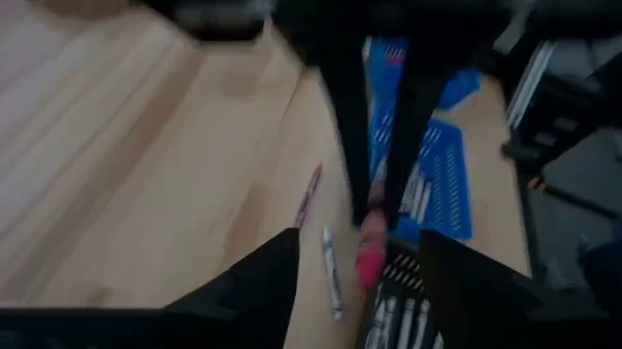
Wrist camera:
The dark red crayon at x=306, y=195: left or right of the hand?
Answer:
Left
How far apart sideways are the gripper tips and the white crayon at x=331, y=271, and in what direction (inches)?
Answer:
0.4 in to the left
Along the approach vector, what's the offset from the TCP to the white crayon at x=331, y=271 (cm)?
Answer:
17.5 cm
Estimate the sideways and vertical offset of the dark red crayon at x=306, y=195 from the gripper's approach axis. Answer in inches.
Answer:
1.5 in to the left, 2.9 in down
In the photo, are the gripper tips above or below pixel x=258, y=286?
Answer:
Above
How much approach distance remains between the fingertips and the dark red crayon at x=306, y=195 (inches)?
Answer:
9.3 in
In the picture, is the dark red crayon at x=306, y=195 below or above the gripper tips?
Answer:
Above
